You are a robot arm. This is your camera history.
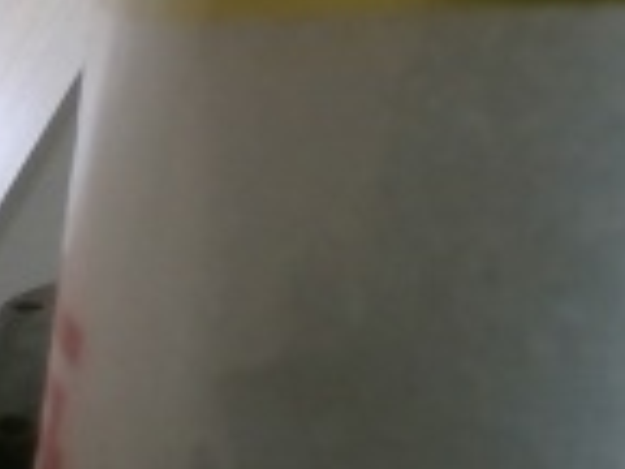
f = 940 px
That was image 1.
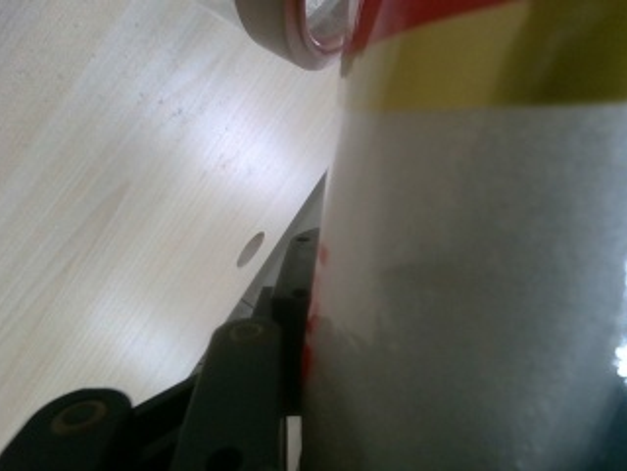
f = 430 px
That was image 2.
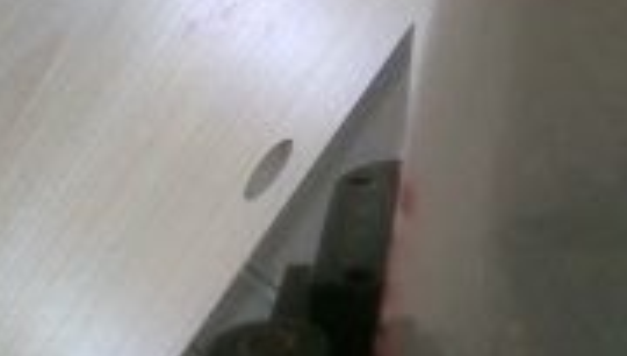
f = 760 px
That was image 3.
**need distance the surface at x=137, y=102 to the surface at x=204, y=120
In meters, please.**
0.068 m

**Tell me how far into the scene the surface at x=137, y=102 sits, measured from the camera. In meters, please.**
0.337 m

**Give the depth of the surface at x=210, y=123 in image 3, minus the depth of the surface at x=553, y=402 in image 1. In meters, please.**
0.356 m

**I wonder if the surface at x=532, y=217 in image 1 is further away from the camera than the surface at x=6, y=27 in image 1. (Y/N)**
N

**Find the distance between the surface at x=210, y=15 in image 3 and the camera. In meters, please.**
0.341 m

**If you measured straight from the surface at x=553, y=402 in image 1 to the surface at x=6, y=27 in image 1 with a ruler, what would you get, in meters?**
0.427 m

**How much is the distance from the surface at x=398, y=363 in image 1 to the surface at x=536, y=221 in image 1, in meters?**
0.012 m

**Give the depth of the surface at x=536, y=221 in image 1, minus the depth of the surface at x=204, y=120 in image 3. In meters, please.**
-0.345 m

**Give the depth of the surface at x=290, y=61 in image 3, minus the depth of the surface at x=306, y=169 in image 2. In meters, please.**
-0.091 m

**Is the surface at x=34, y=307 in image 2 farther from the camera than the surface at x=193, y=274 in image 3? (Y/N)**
N

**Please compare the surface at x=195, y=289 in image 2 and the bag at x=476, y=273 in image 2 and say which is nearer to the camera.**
The bag at x=476, y=273 in image 2

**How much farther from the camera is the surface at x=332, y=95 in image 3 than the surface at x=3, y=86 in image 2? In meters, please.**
0.402 m

